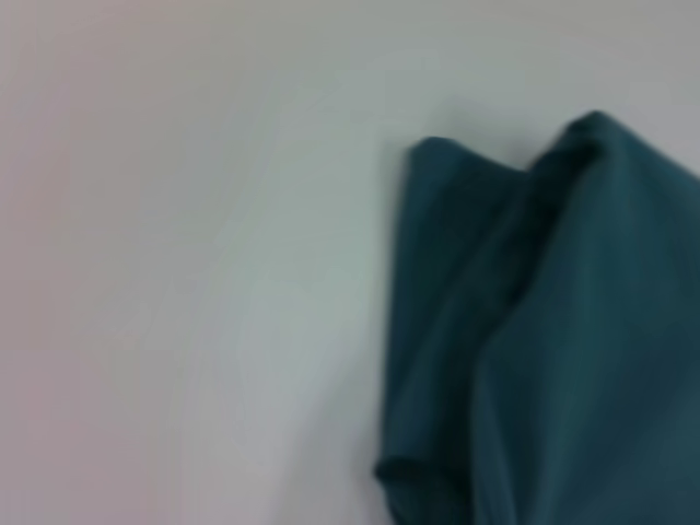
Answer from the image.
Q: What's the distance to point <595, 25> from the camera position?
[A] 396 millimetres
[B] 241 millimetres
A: [A] 396 millimetres
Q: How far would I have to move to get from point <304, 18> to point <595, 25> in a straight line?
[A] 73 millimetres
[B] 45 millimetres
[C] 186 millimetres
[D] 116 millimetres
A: [C] 186 millimetres
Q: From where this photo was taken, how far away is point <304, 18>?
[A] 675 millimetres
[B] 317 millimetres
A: [B] 317 millimetres
